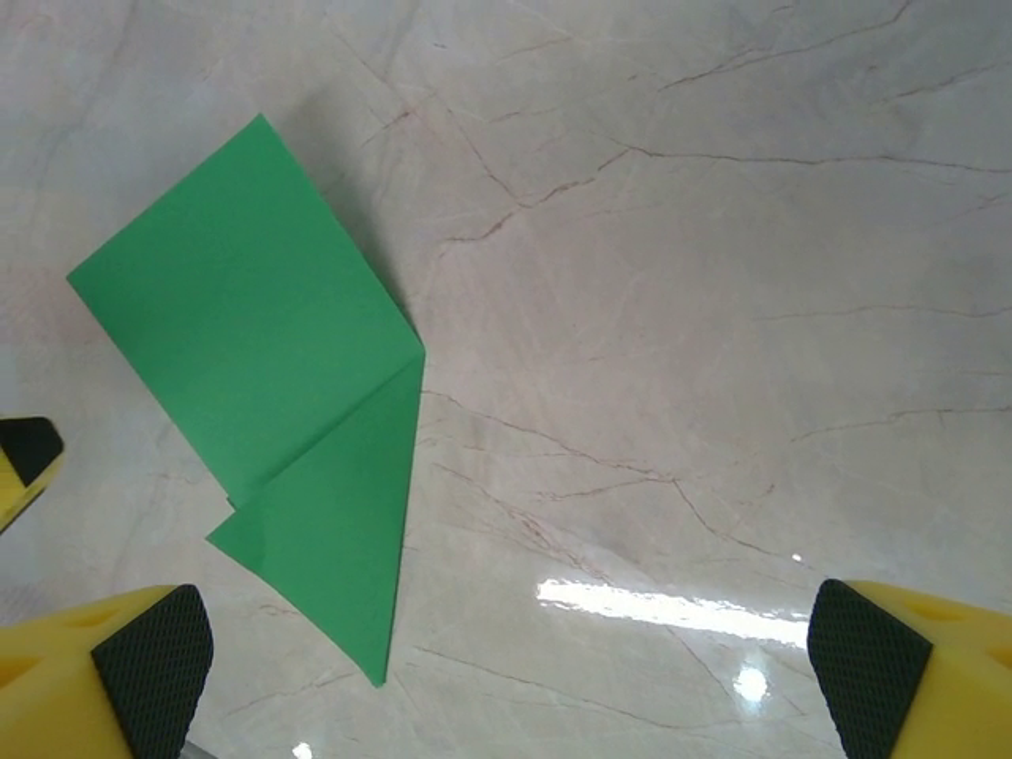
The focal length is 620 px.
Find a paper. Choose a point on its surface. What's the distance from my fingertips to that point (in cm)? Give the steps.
Where the fingertips would meet: pixel (508, 616), depth ≈ 9.3 cm
Paper: pixel (233, 293), depth ≈ 21.3 cm
Ahead = object depth − fingertip depth = 21.3 − 9.3 = 12.0 cm
Right of the fingertips ≈ -9.3 cm
Down from the fingertips ≈ -6.5 cm
Distance = √(ahead² + right² + down²) = √(12.0² + (-9.3)² + (-6.5)²) = 16.5 cm
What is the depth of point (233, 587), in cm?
29.9
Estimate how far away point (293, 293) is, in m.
0.212
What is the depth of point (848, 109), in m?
0.130
